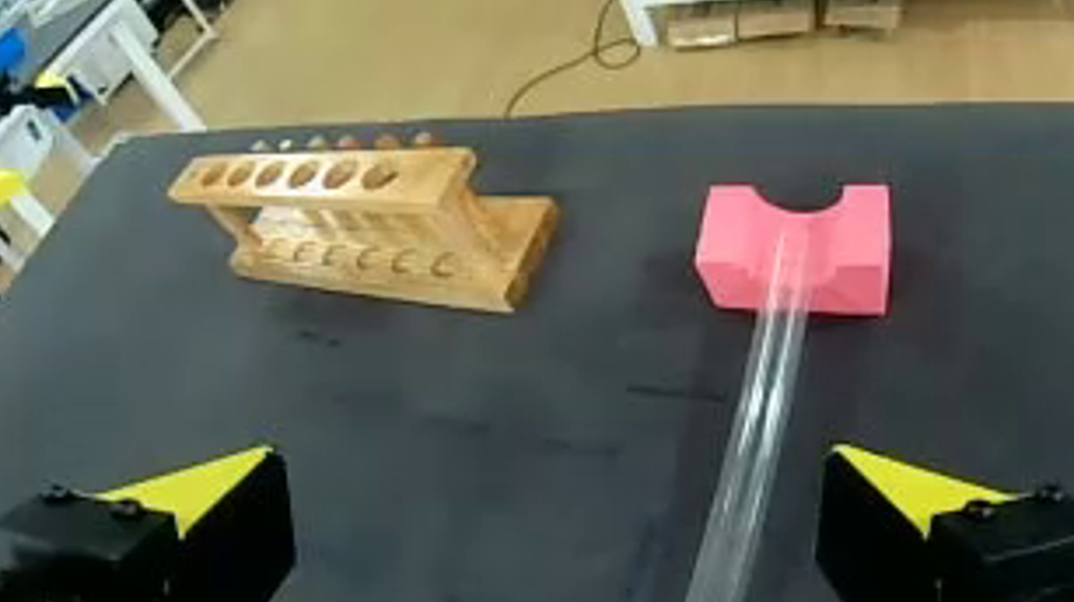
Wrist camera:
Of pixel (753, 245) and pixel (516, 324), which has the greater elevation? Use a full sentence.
Of pixel (753, 245) and pixel (516, 324), pixel (753, 245) is higher.

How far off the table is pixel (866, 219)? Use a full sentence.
Pixel (866, 219) is 4.0 cm above the table.

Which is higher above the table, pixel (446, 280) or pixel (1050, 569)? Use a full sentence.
The one that's higher is pixel (1050, 569).

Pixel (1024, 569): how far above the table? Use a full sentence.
Measured up from the table, pixel (1024, 569) is at 19.6 cm.

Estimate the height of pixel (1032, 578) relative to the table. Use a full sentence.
Measured up from the table, pixel (1032, 578) is at 19.5 cm.

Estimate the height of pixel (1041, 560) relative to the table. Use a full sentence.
Measured up from the table, pixel (1041, 560) is at 19.6 cm.

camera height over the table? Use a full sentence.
The lens's height over the table is 27.8 cm.

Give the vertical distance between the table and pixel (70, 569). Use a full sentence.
Relative to the table, the height of pixel (70, 569) is 23.2 cm.

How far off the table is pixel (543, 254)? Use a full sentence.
Pixel (543, 254) is 0.0 cm above the table.

